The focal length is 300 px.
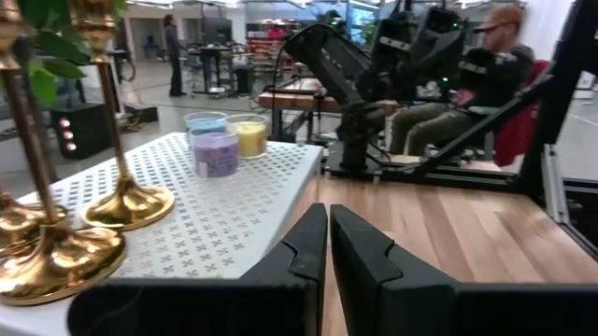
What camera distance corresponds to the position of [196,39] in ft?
14.563

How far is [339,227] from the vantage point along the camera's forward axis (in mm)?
87

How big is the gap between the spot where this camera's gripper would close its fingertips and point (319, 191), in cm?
56.5

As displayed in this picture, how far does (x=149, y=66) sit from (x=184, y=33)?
0.729 meters

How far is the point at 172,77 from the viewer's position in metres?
4.577

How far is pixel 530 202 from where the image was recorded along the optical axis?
2.142 feet

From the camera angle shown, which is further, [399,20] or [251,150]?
[399,20]

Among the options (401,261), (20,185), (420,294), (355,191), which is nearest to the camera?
(420,294)

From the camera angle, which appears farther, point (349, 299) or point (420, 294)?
point (349, 299)

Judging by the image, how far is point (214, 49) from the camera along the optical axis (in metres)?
4.387

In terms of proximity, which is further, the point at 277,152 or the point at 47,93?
the point at 277,152

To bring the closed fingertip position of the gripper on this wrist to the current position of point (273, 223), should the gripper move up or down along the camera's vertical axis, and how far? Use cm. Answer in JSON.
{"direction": "down", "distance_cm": 2.6}

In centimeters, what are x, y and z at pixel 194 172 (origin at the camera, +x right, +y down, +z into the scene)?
(-12.8, 0.1, 36.5)

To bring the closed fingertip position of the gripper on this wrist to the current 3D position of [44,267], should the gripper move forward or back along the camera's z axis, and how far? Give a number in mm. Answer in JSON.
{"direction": "forward", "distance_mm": 75}

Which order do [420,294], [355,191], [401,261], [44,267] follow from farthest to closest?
[355,191] → [44,267] → [401,261] → [420,294]

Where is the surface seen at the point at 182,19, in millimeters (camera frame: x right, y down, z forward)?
(-1722, -2209, 4365)

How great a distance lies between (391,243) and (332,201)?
57.1 cm

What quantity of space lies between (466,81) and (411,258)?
519mm

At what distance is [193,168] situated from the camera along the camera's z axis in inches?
14.81

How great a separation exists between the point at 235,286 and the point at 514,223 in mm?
682

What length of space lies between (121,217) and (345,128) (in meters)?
0.511

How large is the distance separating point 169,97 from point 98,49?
15.933 feet

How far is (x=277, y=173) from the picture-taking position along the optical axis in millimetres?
371

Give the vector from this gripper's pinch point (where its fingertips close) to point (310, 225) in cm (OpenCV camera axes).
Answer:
(-0.7, -0.4, -2.3)

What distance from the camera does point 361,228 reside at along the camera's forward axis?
84mm

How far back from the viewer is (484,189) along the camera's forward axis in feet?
2.274

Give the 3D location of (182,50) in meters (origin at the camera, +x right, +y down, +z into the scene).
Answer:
(-1.775, -1.802, 4.508)
